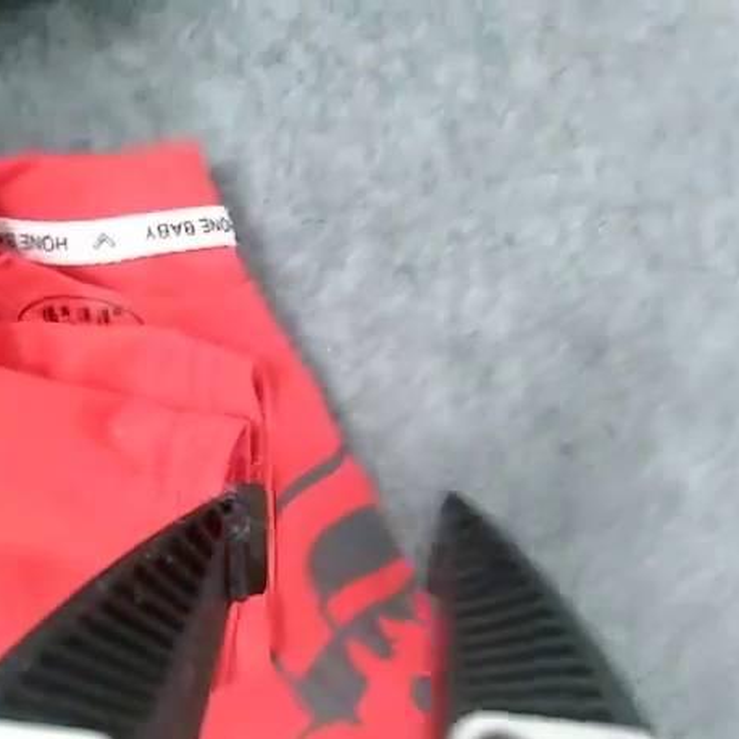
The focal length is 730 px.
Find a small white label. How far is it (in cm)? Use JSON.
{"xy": [110, 241], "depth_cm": 19.6}
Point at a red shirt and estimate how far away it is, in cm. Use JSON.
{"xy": [66, 363], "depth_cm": 19.6}
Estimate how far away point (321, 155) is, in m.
0.216
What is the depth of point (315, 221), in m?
0.217
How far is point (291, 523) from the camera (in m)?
0.211
